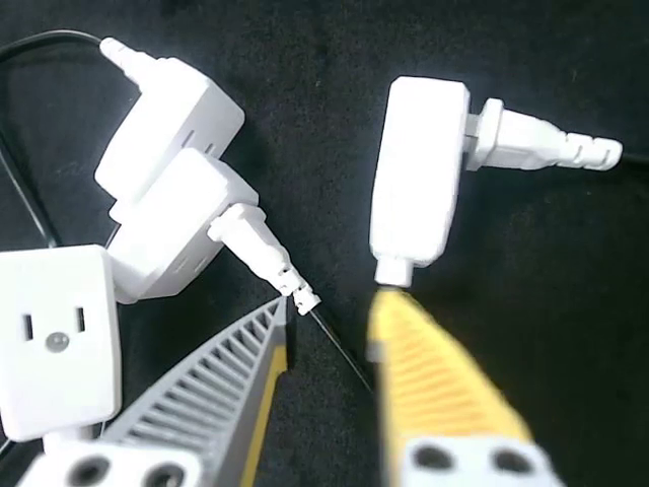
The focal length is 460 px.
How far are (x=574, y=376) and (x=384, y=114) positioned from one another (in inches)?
3.83

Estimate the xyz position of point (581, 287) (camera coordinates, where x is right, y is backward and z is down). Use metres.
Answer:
(0.076, -0.131, 0.014)

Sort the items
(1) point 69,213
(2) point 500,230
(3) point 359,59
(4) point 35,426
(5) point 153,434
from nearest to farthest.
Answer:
1. (5) point 153,434
2. (4) point 35,426
3. (2) point 500,230
4. (3) point 359,59
5. (1) point 69,213

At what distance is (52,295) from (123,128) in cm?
5.7

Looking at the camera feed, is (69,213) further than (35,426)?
Yes

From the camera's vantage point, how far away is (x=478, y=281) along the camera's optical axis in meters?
0.14

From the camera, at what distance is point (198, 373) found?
0.307 ft

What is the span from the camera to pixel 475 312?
5.39 inches

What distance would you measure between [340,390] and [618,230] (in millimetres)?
93

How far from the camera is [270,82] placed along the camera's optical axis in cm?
16.9

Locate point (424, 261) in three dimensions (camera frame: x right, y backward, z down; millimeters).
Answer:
(29, -119, 6)

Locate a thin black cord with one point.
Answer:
[340, 350]

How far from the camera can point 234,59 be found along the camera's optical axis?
17.5 cm

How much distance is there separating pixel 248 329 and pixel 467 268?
0.229 feet

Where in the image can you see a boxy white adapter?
(416, 171)

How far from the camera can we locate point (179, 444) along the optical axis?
7.6 centimetres

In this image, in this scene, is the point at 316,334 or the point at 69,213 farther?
the point at 69,213

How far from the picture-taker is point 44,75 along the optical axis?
0.20 meters

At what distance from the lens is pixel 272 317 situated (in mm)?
113
